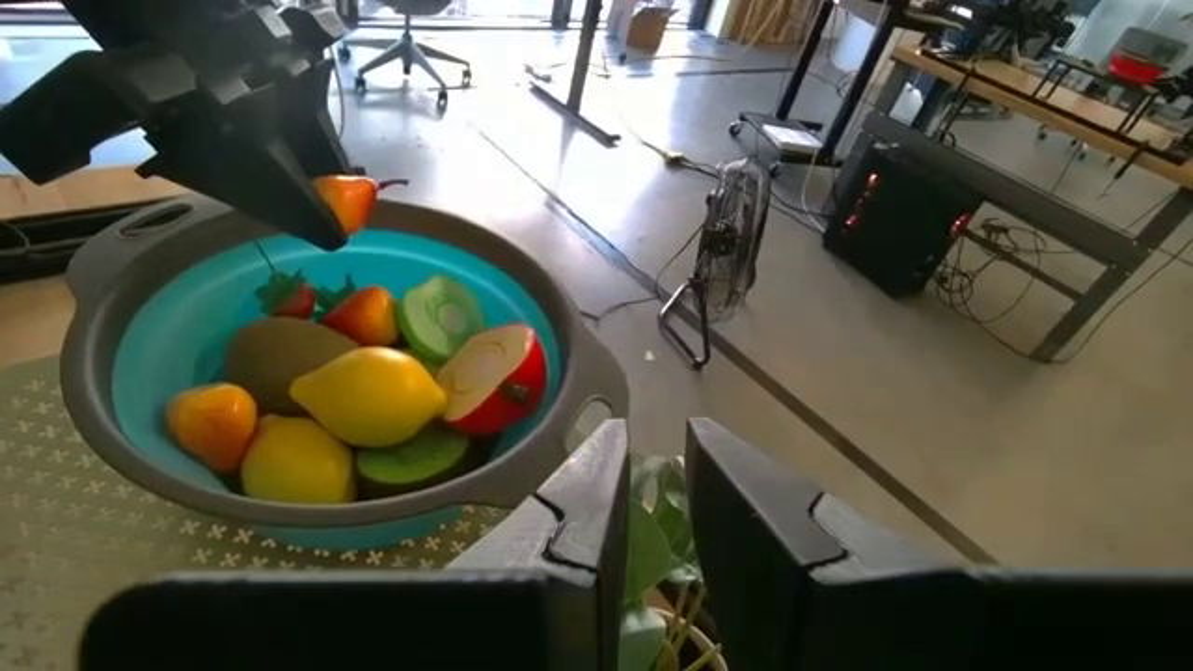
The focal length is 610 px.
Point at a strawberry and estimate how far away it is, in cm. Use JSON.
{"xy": [289, 295], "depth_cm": 30.3}
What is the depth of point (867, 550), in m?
0.06
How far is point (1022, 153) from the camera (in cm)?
317.4
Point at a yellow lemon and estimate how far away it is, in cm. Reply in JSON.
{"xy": [383, 396], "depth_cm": 25.0}
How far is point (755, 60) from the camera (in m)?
5.07
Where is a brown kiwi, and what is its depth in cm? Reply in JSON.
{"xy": [282, 355], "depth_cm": 27.3}
